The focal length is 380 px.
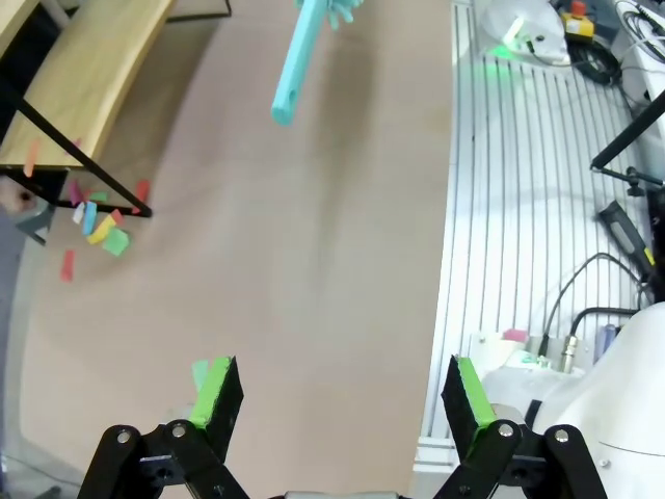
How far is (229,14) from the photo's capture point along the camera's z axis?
1.885 ft

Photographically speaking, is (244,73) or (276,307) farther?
(244,73)

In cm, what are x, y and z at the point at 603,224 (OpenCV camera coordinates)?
(52.8, -6.4, 61.8)

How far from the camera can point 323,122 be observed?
512 mm

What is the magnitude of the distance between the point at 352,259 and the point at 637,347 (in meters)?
0.336

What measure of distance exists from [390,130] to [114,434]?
19.59 inches

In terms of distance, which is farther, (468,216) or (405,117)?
(468,216)

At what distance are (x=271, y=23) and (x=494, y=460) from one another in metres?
0.686

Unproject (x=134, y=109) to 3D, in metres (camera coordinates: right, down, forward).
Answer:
(-0.337, -0.244, 0.532)

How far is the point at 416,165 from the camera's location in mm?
494

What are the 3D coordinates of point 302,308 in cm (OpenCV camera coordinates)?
(-4.2, 6.3, 45.2)

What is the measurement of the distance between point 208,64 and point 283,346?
46.4 centimetres

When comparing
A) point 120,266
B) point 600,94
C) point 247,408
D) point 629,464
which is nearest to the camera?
point 629,464

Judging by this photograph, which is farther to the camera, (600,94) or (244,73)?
(600,94)

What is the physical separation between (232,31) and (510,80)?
580 millimetres

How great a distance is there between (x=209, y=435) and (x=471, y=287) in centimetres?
56.6

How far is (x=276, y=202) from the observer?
19.07 inches

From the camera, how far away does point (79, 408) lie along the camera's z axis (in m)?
0.420

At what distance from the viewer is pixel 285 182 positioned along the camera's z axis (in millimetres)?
491

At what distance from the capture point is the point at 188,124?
518 mm

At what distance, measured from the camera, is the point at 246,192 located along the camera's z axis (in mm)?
488

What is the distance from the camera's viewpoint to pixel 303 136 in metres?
0.507

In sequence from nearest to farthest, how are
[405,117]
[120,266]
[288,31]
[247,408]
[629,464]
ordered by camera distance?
1. [629,464]
2. [247,408]
3. [120,266]
4. [405,117]
5. [288,31]
